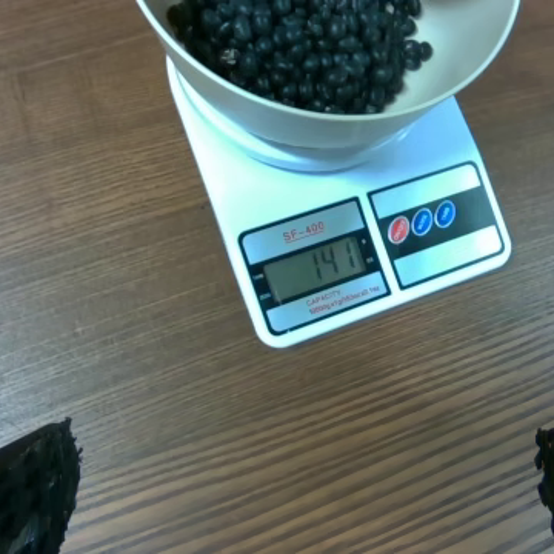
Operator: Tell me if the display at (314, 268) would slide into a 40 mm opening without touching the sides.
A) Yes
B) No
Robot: A
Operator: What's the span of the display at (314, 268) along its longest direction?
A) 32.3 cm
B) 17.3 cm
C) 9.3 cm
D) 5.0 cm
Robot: D
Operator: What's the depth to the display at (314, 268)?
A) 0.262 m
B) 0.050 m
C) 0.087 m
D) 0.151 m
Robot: A
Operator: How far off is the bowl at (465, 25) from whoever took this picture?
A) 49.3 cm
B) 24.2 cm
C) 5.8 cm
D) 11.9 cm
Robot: B
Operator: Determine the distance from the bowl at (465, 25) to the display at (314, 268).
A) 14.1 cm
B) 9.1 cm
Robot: A
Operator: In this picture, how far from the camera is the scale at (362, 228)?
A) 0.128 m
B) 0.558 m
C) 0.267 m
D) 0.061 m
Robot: C
